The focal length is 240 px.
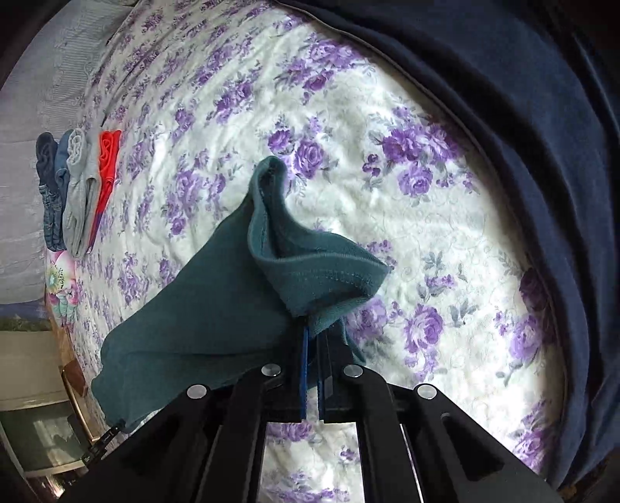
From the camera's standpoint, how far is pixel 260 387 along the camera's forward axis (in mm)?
67

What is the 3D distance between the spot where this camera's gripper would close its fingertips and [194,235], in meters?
0.111

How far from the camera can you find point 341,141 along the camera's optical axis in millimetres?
110

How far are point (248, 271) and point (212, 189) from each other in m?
0.070

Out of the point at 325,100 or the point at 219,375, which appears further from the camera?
the point at 219,375

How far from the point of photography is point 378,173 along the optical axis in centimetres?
10.2

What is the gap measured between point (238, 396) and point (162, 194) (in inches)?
8.03

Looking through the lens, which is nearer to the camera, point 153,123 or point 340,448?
point 340,448

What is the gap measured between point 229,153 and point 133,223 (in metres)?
0.174

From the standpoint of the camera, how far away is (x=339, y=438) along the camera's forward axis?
0.347ft

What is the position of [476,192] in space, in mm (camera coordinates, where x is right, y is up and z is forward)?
(70, 31, 81)

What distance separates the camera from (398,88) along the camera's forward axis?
9.3cm

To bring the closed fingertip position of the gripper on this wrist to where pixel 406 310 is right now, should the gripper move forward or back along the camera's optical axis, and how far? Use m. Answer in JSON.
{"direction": "back", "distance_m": 0.033}

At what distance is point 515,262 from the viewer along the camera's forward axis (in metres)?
0.073

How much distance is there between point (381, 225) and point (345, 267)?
0.025 metres

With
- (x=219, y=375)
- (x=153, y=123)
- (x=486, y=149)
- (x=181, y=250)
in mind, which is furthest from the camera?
(x=153, y=123)

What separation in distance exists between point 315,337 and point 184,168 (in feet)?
0.571

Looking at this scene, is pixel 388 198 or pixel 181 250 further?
pixel 181 250

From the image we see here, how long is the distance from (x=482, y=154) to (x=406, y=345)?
92 millimetres

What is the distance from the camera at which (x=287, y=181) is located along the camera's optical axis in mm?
126

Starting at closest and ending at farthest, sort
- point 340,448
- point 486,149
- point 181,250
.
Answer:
point 486,149 → point 340,448 → point 181,250

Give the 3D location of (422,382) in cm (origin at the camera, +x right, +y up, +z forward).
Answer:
(5.1, -5.4, 9.1)

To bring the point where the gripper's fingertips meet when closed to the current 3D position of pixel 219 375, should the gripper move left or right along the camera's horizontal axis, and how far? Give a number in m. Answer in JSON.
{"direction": "left", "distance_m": 0.061}

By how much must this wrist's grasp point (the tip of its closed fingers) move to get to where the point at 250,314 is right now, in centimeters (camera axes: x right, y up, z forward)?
(-3.5, 0.8, 0.1)

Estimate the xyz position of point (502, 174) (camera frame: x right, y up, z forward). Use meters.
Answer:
(0.078, 0.036, 0.069)

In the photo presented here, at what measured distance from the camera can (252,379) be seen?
0.071 m

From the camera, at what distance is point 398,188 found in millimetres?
98
